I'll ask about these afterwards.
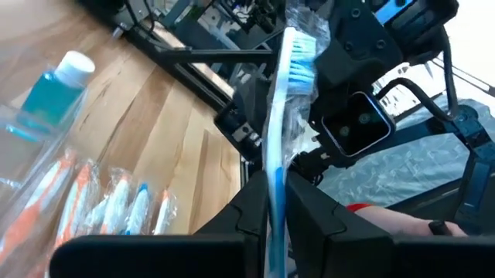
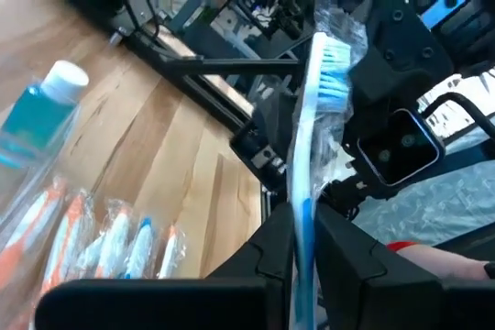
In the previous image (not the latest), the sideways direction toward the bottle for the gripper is left.
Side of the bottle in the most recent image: left.
